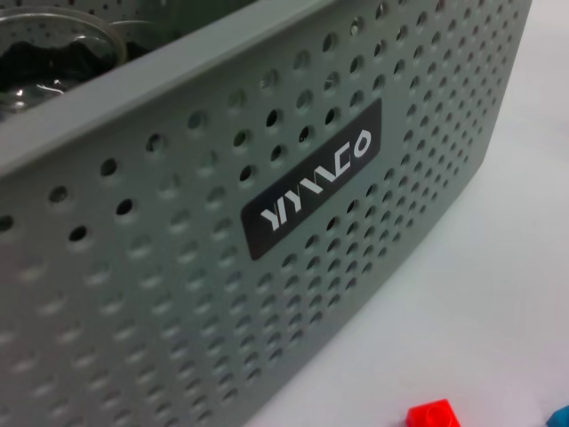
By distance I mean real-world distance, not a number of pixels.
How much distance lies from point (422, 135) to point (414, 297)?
8.7 centimetres

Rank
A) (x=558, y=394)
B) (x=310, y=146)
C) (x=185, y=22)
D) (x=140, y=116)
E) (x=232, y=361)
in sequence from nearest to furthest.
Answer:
(x=140, y=116), (x=310, y=146), (x=232, y=361), (x=558, y=394), (x=185, y=22)

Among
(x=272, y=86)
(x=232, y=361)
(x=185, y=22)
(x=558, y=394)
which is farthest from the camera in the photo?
(x=185, y=22)

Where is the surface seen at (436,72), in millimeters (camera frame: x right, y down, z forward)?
(52, -48, 181)

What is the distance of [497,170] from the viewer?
0.31 m

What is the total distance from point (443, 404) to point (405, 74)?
12.1cm

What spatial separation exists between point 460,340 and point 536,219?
88 millimetres

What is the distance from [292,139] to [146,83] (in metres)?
0.05

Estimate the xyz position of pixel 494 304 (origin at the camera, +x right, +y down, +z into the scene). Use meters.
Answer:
(0.097, 0.039, 0.245)

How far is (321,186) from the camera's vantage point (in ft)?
0.51

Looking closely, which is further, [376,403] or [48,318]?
[376,403]

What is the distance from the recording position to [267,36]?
102 millimetres

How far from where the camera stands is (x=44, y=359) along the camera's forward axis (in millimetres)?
115

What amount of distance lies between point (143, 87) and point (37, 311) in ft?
0.17

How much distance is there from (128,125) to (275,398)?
154 millimetres

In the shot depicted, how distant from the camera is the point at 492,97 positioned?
0.24 metres

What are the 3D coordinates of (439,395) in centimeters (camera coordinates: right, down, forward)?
(6.4, 7.1, 21.7)

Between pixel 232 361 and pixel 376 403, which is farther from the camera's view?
pixel 376 403

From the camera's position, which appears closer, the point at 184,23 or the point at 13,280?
the point at 13,280

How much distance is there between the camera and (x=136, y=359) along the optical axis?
0.14 metres

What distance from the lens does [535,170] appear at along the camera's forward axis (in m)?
0.31

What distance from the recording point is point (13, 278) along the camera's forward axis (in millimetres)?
100

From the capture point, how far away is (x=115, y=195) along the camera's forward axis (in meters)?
0.10
